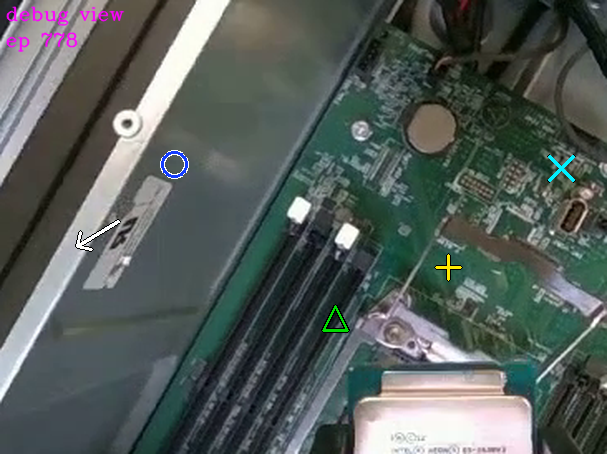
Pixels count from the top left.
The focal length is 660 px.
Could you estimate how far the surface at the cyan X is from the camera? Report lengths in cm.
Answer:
25.3
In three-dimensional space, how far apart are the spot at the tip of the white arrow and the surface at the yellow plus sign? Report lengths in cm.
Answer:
16.9
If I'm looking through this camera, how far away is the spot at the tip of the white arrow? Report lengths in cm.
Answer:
11.9
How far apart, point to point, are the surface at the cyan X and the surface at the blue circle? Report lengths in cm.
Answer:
16.1
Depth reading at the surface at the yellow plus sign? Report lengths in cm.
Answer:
25.7
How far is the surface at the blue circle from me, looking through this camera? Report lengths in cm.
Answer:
16.5
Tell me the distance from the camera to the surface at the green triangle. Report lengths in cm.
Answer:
25.6
